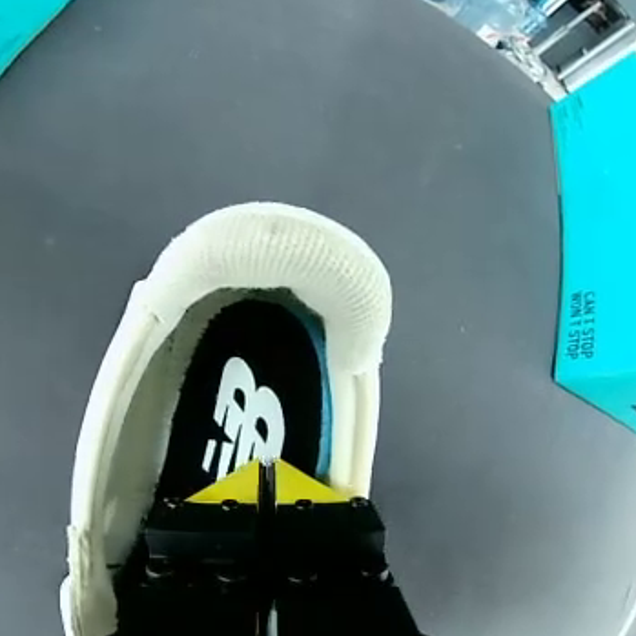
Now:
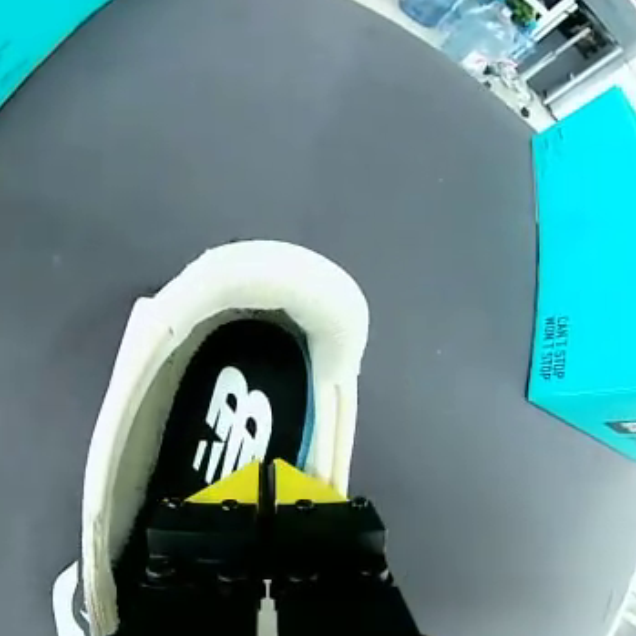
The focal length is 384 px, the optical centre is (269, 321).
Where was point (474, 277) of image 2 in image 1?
[497, 252]
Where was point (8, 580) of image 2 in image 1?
[12, 579]
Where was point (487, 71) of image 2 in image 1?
[499, 46]
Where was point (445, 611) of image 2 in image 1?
[460, 605]
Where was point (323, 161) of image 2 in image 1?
[334, 129]
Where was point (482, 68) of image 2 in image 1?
[494, 42]
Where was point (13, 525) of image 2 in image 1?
[15, 524]
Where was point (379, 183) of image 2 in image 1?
[395, 151]
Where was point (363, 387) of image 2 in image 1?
[386, 375]
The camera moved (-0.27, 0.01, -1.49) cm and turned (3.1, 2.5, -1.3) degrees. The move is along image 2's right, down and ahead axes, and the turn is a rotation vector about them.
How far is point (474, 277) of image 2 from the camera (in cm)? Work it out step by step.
Same point in image 1: (497, 252)
Lens distortion: too large to triangulate
Estimated depth: about 24.9 cm
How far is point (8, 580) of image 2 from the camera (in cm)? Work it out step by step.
Same point in image 1: (12, 579)
Lens distortion: too large to triangulate
Estimated depth: about 13.1 cm
